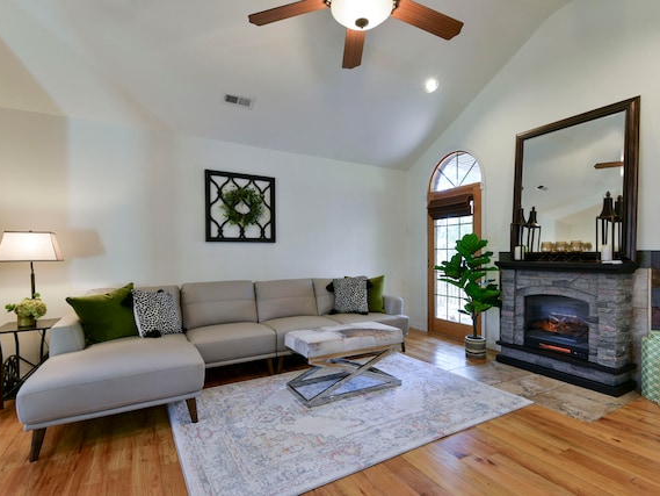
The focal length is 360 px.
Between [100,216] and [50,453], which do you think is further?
[100,216]

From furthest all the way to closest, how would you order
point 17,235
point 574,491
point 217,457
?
point 17,235 → point 217,457 → point 574,491

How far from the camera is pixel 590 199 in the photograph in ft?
10.8

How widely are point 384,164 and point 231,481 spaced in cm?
453

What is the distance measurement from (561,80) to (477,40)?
3.17 feet

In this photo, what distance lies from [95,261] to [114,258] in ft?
0.52

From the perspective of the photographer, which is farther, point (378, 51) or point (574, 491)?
point (378, 51)

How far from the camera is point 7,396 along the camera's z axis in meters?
2.94

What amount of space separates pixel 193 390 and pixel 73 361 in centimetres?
78

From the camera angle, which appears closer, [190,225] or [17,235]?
[17,235]

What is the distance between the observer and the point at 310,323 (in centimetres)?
379

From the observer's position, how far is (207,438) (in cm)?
233

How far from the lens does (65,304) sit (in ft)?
11.6

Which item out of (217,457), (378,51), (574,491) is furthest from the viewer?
(378,51)

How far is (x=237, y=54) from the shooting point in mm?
3387

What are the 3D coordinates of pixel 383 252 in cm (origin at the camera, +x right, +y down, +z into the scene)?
(84, 7, 549)

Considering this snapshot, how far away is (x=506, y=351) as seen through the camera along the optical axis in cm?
377

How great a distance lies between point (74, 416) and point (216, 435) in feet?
2.75

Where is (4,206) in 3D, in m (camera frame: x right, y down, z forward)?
(-2.90, -0.37, 3.29)

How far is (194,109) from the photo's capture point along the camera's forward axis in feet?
12.7

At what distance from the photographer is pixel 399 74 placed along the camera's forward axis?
12.9 ft

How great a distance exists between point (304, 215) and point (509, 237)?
8.47 feet

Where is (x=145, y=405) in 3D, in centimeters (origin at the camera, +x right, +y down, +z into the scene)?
(-121, 104, 240)
